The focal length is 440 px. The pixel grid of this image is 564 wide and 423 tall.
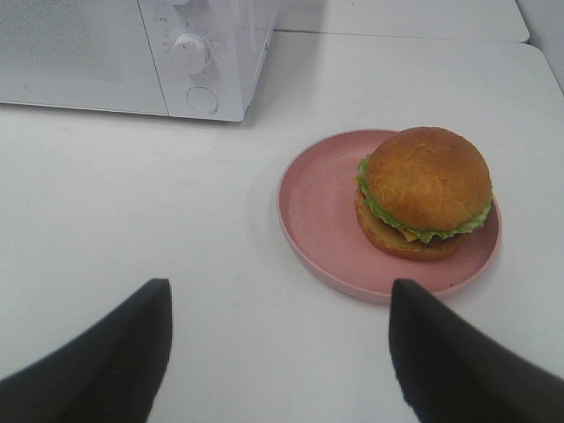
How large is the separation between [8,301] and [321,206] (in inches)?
11.86

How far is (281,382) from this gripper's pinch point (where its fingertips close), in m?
0.250

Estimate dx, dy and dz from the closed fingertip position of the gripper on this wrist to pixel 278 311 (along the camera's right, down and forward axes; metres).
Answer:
(-0.003, 0.070, 0.261)

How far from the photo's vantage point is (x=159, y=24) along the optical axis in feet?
1.465

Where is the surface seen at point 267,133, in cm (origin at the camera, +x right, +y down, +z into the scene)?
(-1.8, -7.5, 53.8)

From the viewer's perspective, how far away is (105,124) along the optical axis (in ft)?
1.813

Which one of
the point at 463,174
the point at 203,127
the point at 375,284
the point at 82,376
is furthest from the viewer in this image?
the point at 203,127

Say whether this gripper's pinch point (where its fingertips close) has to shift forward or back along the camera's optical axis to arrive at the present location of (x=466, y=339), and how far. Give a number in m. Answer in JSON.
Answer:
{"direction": "back", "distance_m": 0.033}

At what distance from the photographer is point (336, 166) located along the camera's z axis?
1.598ft

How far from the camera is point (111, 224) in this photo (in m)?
0.449

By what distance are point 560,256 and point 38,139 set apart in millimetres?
580

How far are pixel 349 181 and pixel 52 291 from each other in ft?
1.007

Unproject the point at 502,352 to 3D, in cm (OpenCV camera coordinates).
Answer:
(4.2, 3.0, 8.4)

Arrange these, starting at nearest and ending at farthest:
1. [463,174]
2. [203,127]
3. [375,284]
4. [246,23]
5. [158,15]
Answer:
[463,174] → [375,284] → [158,15] → [246,23] → [203,127]

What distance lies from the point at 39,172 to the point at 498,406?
533 mm

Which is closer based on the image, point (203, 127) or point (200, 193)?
point (200, 193)

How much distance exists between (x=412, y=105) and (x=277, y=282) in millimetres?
310

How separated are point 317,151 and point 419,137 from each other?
13.1 cm

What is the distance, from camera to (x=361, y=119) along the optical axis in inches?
21.73

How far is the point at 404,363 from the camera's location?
111 millimetres

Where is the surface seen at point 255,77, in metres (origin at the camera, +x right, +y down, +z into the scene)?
(-0.034, -0.148, 0.559)

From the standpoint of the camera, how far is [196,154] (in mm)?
515

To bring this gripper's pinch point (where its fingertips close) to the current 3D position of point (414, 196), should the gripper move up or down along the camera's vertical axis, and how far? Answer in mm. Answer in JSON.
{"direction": "up", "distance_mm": 30}

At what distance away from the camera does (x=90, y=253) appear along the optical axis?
0.426m

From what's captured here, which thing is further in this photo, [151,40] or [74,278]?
[151,40]

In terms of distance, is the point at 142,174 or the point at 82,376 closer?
the point at 82,376

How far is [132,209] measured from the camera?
0.462 metres
